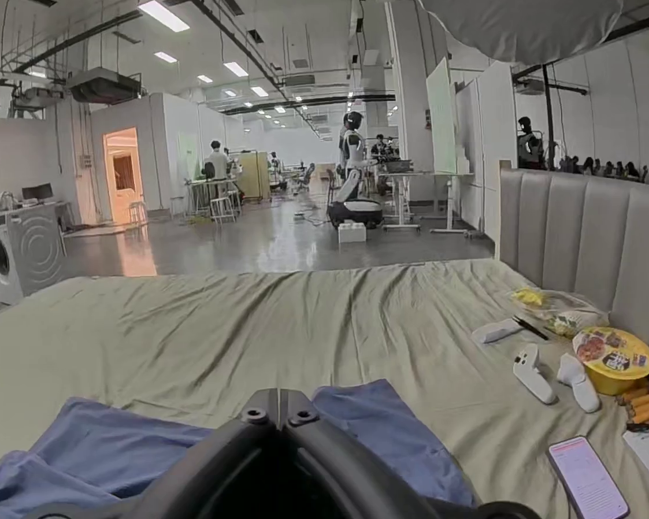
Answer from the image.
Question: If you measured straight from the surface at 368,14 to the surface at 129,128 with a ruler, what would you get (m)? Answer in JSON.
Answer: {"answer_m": 6.04}

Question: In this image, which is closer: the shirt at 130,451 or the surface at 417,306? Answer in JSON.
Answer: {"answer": "shirt at 130,451"}

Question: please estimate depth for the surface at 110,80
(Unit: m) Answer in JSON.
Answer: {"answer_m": 5.16}

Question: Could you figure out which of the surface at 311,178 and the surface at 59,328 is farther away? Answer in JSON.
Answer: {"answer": "surface at 311,178"}

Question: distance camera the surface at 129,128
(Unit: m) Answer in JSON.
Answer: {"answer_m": 6.26}

